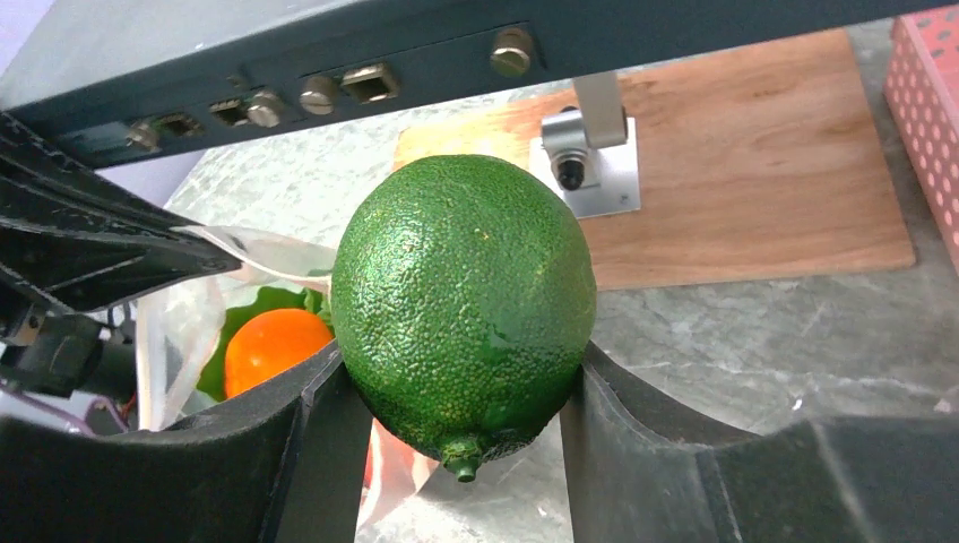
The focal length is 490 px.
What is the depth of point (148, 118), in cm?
19.0
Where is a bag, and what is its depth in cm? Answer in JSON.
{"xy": [191, 313], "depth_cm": 27.5}
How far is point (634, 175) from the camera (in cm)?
42.1
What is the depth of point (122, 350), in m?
0.57
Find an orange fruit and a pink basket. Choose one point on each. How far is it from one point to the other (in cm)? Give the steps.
Orange fruit: at (284, 334), depth ≈ 29.1 cm
Pink basket: at (924, 62), depth ≈ 29.3 cm
Offset across the image ≈ 41.8 cm
Depth offset = 29.3 - 29.1 = 0.2 cm
Distance = √(offset across the image² + depth offset²) = √(41.8² + 0.2²) = 41.8 cm
